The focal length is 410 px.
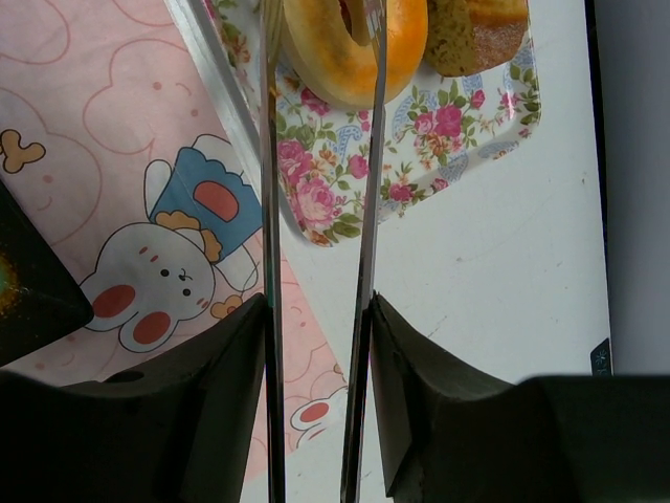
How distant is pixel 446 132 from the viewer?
294 millimetres

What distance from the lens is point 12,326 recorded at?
0.189 m

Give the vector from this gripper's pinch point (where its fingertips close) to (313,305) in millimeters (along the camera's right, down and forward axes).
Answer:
(-9, 16, 136)

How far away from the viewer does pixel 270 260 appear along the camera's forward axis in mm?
255

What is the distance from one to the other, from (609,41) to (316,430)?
0.407 metres

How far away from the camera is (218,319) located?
10.01 inches

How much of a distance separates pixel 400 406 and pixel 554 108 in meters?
0.347

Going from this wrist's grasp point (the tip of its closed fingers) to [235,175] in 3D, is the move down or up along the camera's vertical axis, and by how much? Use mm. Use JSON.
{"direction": "up", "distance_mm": 64}

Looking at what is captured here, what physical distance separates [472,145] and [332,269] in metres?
0.143

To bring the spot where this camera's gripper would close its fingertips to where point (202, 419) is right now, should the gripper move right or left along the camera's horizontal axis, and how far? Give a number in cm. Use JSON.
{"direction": "left", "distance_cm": 1.8}

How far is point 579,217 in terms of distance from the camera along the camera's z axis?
0.392 meters

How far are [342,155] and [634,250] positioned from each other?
1.123ft

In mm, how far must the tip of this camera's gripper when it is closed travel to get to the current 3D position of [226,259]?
116

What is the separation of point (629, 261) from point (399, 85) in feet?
1.155

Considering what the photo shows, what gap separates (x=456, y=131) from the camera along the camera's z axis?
298 millimetres

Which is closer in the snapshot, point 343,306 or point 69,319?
point 69,319

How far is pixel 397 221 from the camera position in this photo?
0.299 metres

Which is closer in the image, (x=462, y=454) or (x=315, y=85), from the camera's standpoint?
(x=462, y=454)

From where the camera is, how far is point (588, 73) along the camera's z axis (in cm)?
34.8

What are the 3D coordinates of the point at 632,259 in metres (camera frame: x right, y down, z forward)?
(0.309, 0.002, 0.421)

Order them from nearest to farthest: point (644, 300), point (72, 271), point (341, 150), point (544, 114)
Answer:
point (72, 271) → point (341, 150) → point (544, 114) → point (644, 300)

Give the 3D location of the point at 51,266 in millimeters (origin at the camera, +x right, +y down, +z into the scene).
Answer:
(-131, 4, 187)

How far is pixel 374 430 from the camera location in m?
0.344

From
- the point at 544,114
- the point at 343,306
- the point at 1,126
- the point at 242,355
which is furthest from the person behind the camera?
the point at 544,114

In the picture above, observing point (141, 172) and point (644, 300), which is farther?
point (644, 300)

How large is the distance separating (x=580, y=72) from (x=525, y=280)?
7.23 inches

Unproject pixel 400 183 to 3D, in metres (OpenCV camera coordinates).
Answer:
(0.046, -0.052, 0.289)
